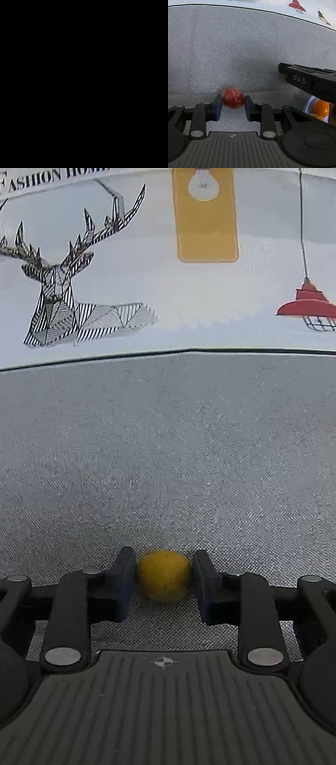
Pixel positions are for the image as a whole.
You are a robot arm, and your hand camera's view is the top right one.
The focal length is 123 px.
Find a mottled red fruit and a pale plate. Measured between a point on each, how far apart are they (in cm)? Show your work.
Mottled red fruit: pixel (233, 98), depth ≈ 14.6 cm
Pale plate: pixel (309, 105), depth ≈ 19.1 cm
Gap in the image plane ≈ 14.5 cm
Depth gap = 19.1 - 14.6 = 4.5 cm
Distance = sqrt(gap in the image plane^2 + depth gap^2) = sqrt(14.5^2 + 4.5^2) = 15.2 cm
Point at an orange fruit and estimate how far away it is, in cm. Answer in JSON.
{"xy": [321, 107], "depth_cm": 17.8}
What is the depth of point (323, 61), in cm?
26.9
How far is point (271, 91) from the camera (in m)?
0.21
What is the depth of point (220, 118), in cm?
16.9
